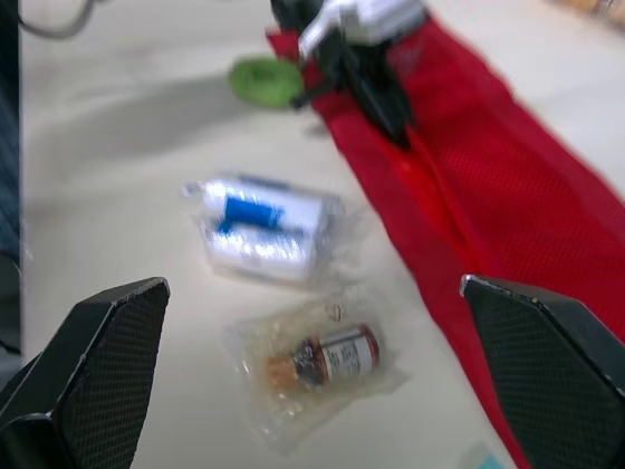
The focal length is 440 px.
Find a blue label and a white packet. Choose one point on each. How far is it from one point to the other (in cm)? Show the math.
Blue label: pixel (241, 211), depth ≈ 29.6 cm
White packet: pixel (306, 360), depth ≈ 25.1 cm
Gap in the image plane ≈ 9.9 cm
Depth gap = 29.6 − 25.1 = 4.5 cm
Total distance = √(gap in the image plane² + depth gap²) = √(9.9² + 4.5²) = 10.9 cm
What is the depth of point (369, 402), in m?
0.24
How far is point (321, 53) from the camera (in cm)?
34.9
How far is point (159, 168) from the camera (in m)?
0.35
